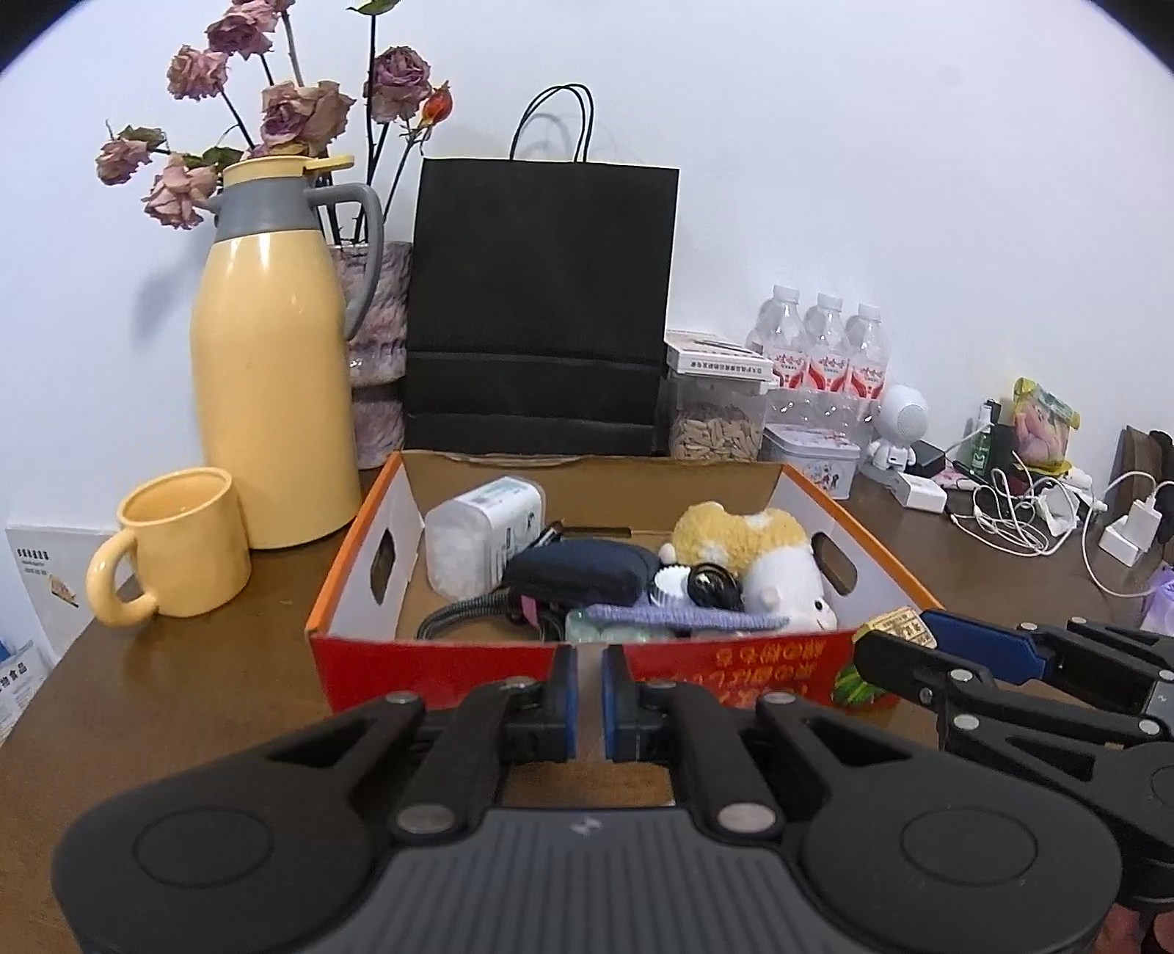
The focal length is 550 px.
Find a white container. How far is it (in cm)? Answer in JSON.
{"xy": [478, 529], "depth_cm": 33.5}
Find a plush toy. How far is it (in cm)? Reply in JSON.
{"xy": [764, 551], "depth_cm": 36.0}
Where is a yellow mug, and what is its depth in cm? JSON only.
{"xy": [184, 544], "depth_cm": 28.8}
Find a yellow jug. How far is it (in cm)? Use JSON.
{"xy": [272, 368], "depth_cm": 33.9}
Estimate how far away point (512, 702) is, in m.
0.099
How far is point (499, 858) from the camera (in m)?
0.052
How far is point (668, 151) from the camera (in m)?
0.518
